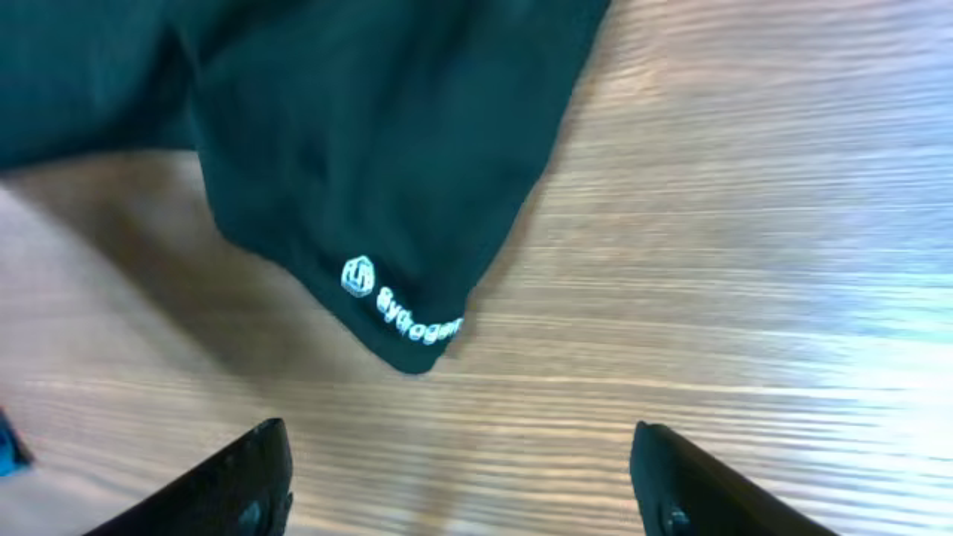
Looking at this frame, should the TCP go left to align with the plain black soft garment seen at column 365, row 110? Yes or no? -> Yes.
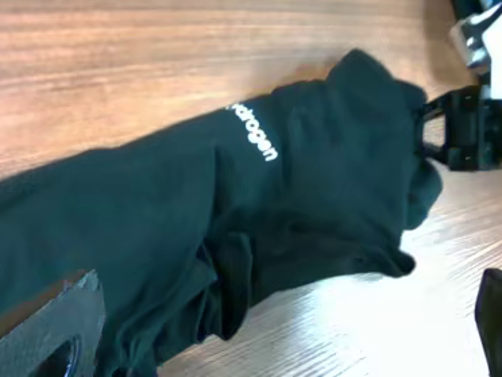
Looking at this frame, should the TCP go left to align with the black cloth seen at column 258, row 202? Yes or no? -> Yes.
